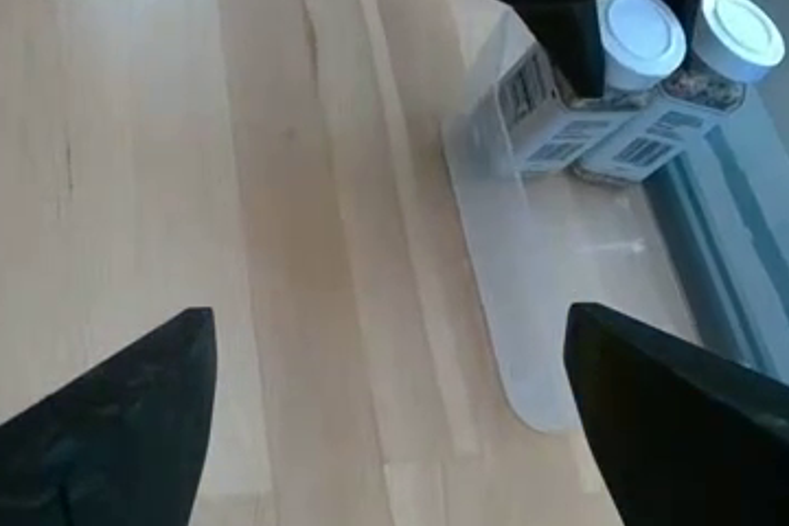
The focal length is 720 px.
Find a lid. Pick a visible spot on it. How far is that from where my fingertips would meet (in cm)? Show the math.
Where the fingertips would meet: at (387, 354), depth ≈ 10.9 cm
Lid: at (741, 49), depth ≈ 30.8 cm
Forward = object depth - fingertip depth = 30.8 - 10.9 = 19.9 cm
Right of the fingertips ≈ 17.4 cm
Down from the fingertips ≈ -9.8 cm
Total distance = √(forward² + right² + down²) = √(19.9² + 17.4² + (-9.8)²) = 28.2 cm
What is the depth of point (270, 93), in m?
0.358
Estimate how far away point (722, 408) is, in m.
0.071
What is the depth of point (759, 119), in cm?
34.3
